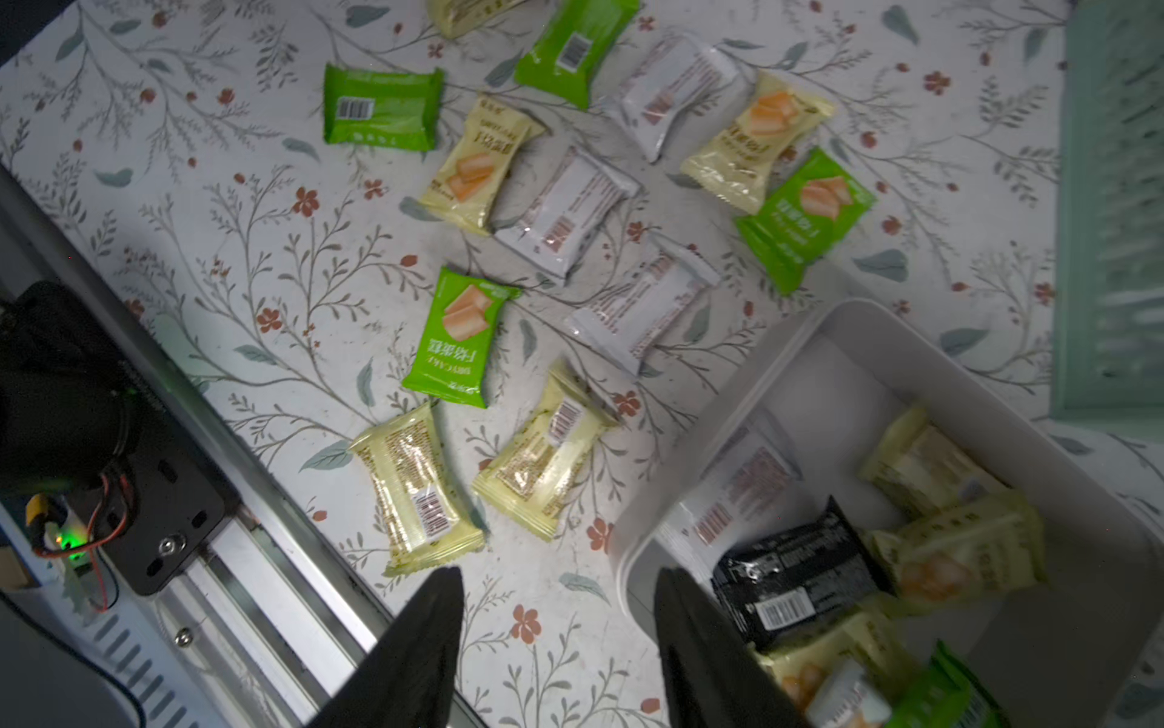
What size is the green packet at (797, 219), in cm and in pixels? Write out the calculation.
Real span ≈ 7.7 cm
Opposite edges: (761, 260), (843, 169)
Span in pixels = sqrt((843 - 761)^2 + (260 - 169)^2) = 122 px
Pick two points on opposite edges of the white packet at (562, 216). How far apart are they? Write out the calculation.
Real span ≈ 7.7 cm
Opposite edges: (528, 259), (606, 163)
Span in pixels = sqrt((606 - 528)^2 + (259 - 163)^2) = 124 px
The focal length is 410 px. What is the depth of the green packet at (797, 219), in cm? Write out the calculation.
Distance from the camera = focal length * real span / span in pixels = 410 * 7.7 / 122 = 25.9 cm
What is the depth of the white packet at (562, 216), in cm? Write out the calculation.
Distance from the camera = focal length * real span / span in pixels = 410 * 7.7 / 124 = 25.5 cm
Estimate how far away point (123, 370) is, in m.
0.262
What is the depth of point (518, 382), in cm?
25.9
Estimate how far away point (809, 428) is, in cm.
24.3
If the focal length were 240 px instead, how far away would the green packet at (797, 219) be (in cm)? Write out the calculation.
Distance from the camera = focal length * real span / span in pixels = 240 * 7.7 / 122 = 15.1 cm
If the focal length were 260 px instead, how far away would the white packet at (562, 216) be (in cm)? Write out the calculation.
Distance from the camera = focal length * real span / span in pixels = 260 * 7.7 / 124 = 16.1 cm
